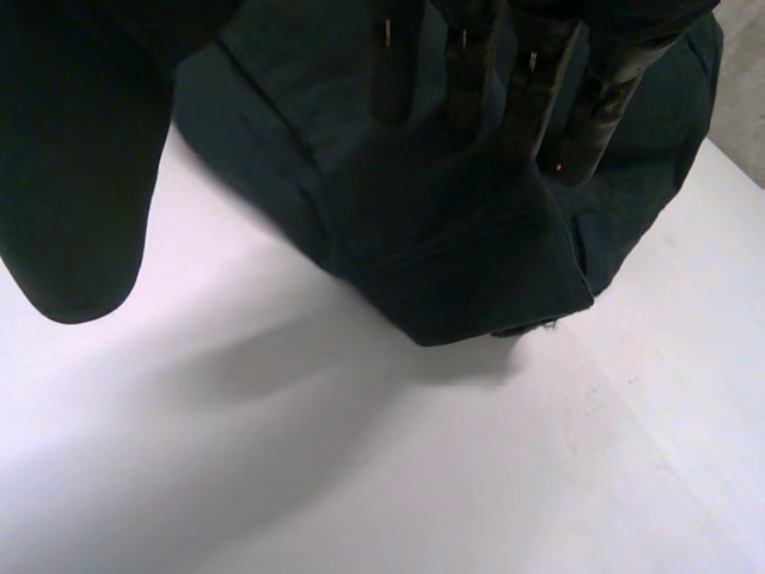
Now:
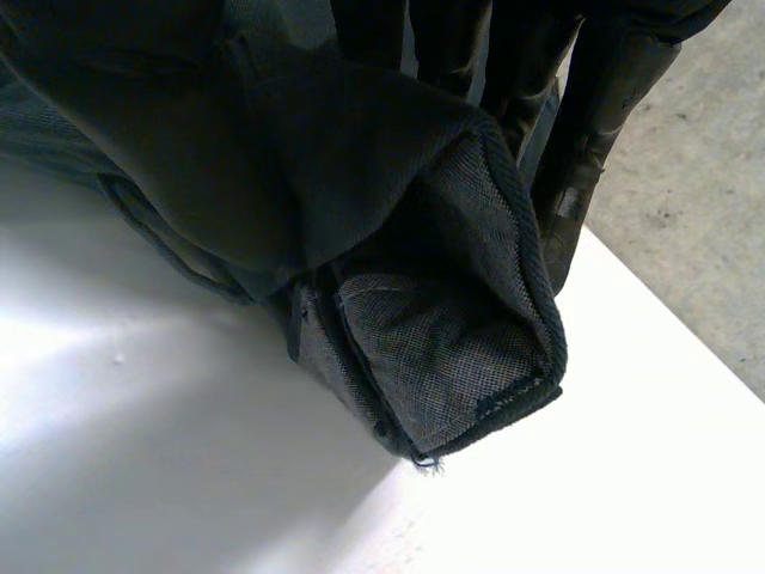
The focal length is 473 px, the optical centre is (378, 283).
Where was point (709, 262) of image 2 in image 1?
out of view
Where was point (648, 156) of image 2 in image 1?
out of view
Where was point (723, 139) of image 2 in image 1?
out of view
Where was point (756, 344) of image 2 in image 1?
out of view
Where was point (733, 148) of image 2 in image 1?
out of view
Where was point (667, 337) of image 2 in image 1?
out of view
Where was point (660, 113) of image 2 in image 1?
out of view
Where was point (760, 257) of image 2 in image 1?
out of view
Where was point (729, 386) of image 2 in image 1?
out of view
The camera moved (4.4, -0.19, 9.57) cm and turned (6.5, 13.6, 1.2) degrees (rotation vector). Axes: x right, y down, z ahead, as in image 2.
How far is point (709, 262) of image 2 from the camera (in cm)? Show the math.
Same point in image 1: out of view, so can't triangulate
Depth ≈ 56.5 cm
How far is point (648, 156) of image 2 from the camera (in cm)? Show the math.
Same point in image 1: out of view, so can't triangulate
Depth ≈ 58.3 cm
